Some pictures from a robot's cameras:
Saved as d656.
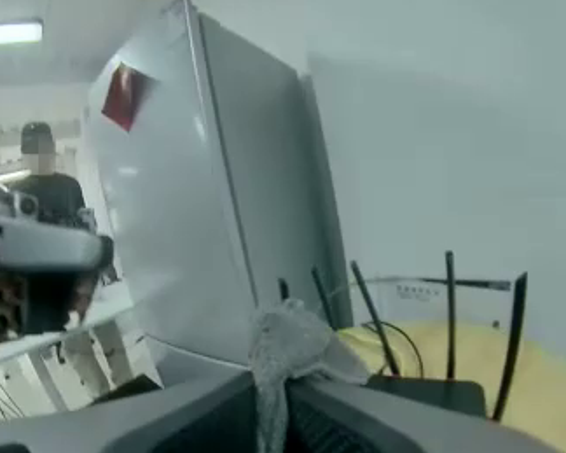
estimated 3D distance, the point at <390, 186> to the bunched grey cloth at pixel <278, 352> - 60 centimetres
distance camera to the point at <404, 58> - 51 centimetres
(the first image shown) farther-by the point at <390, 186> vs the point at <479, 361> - 22 centimetres
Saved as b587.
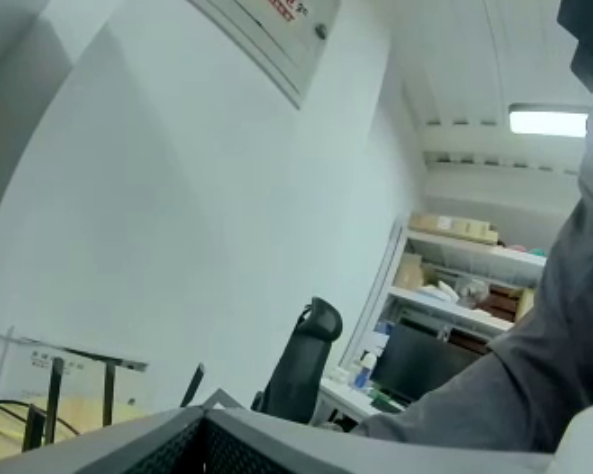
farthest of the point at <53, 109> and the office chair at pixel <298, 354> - the office chair at pixel <298, 354>
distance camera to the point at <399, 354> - 157 centimetres
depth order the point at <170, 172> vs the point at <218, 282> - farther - the point at <218, 282>
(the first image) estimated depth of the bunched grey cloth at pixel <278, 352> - 9 centimetres
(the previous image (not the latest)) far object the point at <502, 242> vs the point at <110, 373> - the point at <110, 373>
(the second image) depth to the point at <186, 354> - 61 centimetres
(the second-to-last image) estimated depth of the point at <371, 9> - 52 centimetres
